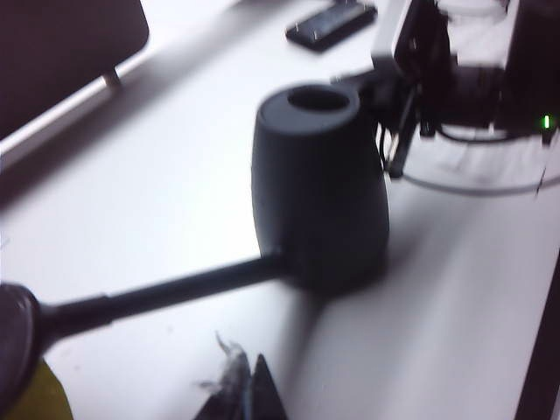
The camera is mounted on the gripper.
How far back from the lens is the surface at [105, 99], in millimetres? Roughly 654 millimetres.
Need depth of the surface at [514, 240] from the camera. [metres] Maybe 0.423 metres.
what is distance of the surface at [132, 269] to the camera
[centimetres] The camera is 43.6 centimetres from the surface at [132, 269].
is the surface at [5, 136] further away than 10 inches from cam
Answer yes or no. Yes.
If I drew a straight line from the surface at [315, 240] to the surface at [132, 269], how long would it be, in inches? My estimate is 8.6 inches.
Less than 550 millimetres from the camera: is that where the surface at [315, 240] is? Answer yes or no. Yes.
